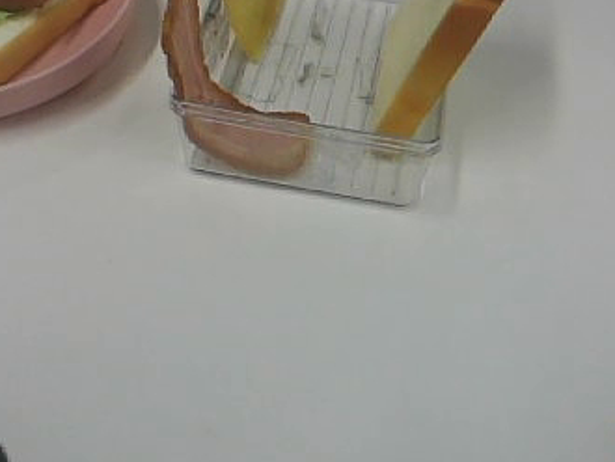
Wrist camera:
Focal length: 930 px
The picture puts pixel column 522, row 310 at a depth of 438 mm.
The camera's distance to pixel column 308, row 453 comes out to 383 mm.
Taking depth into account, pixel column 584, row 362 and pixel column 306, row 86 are 218 mm apart.
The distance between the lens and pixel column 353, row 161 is 456 mm.
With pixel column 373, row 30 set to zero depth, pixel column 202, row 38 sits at -101 mm.
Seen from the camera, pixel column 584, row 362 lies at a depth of 421 mm.
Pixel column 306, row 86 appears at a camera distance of 530 mm.
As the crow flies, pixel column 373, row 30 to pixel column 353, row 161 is 142 mm.
